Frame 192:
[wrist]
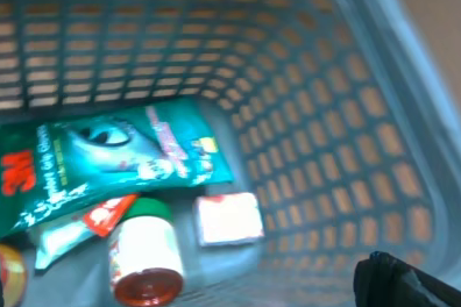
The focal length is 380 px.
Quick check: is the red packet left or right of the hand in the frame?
left
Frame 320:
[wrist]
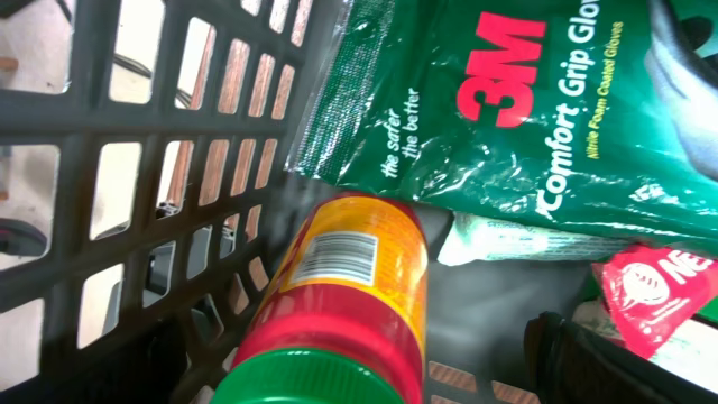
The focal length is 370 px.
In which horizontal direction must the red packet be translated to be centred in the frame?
left
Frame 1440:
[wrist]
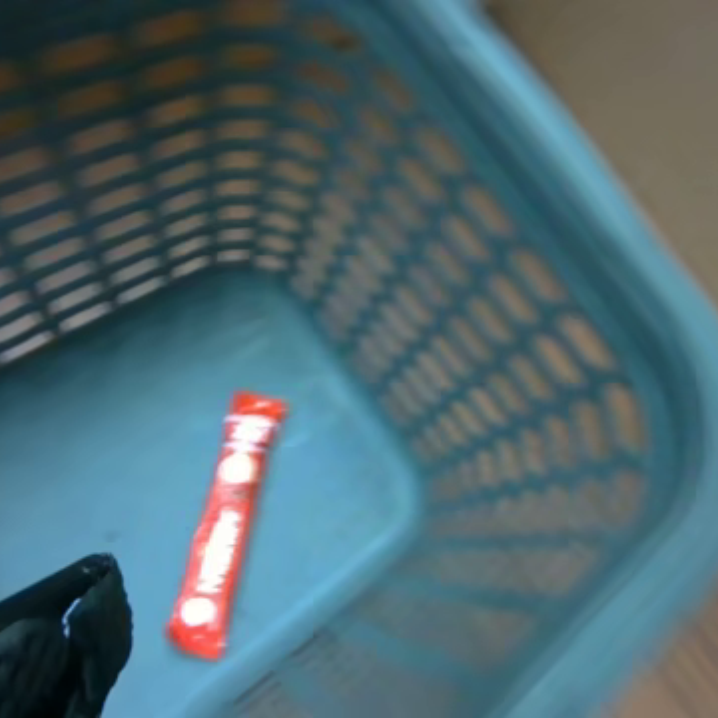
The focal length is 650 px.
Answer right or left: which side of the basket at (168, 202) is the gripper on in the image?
right
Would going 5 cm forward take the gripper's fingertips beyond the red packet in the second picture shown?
yes
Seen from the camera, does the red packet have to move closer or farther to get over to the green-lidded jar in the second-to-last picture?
closer
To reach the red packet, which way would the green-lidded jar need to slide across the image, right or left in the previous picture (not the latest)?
right
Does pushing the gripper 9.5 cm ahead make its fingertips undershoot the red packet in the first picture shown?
yes
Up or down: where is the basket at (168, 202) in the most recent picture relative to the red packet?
up
